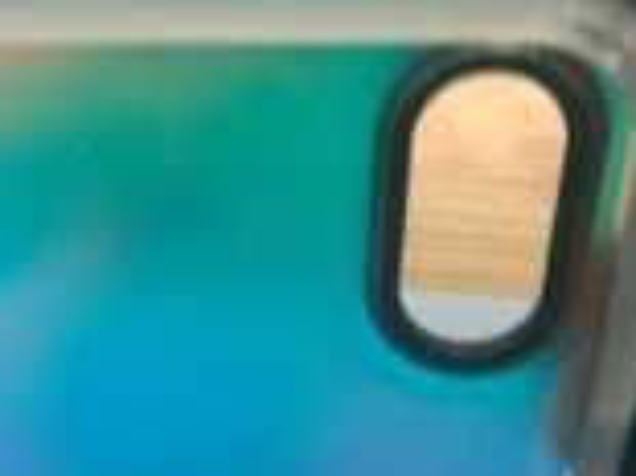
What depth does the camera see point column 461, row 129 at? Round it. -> ~27 cm
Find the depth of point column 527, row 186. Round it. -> ~25 cm
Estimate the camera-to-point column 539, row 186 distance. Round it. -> ~25 cm
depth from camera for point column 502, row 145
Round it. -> ~26 cm
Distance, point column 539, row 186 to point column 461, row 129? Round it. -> ~3 cm
